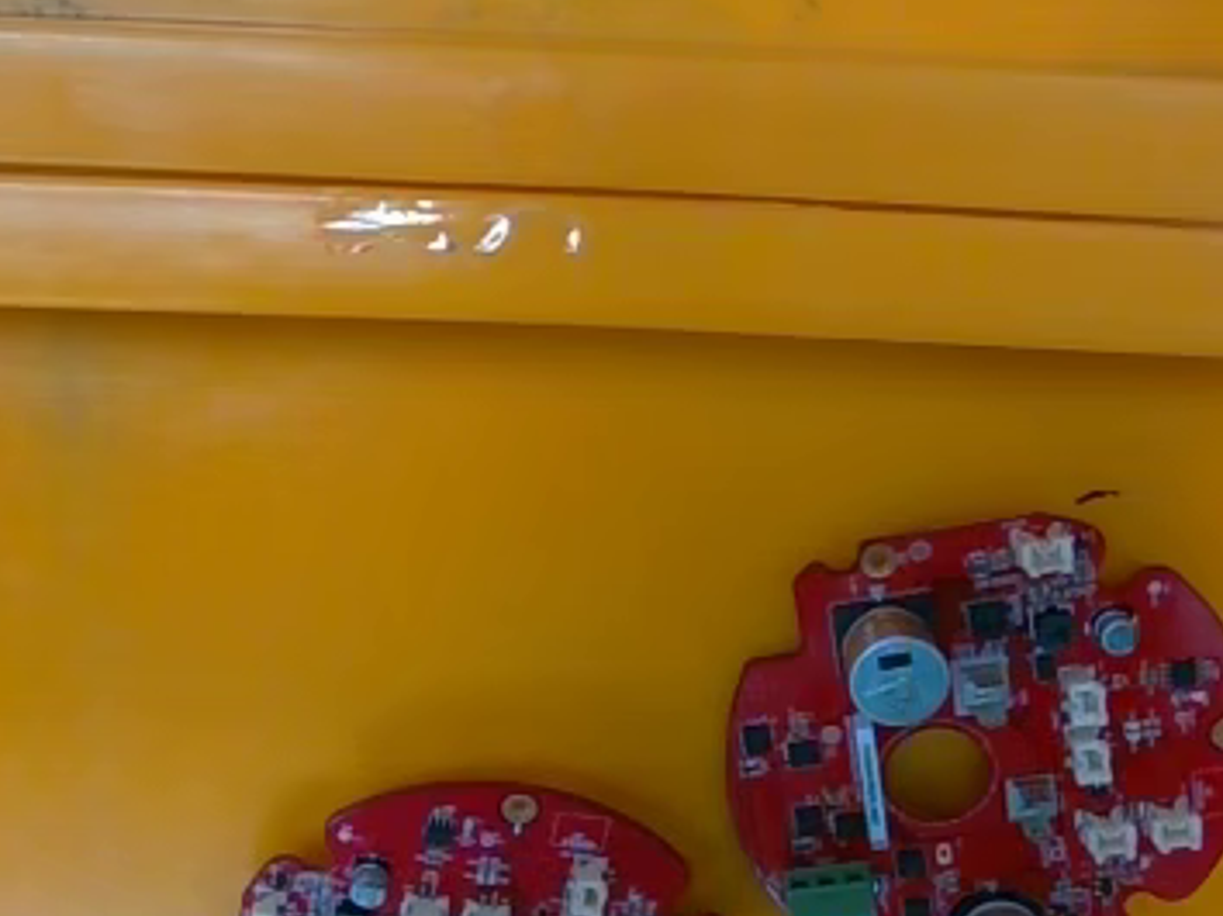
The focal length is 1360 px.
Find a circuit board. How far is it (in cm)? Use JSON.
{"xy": [1103, 748], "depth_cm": 23.3}
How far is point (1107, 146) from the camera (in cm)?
15.5
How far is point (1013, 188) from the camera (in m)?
0.156
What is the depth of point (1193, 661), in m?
0.232
